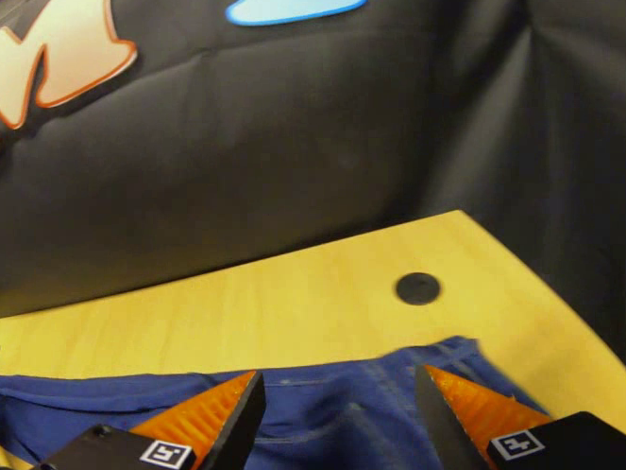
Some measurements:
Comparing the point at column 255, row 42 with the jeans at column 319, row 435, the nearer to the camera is the jeans at column 319, row 435.
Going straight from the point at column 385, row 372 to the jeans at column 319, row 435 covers 8.4cm.
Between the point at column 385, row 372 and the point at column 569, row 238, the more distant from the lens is the point at column 569, row 238.
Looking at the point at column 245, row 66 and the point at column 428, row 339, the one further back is the point at column 245, row 66.
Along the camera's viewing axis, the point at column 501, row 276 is 29.2cm out.
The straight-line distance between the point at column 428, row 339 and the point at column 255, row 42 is 42.0cm.
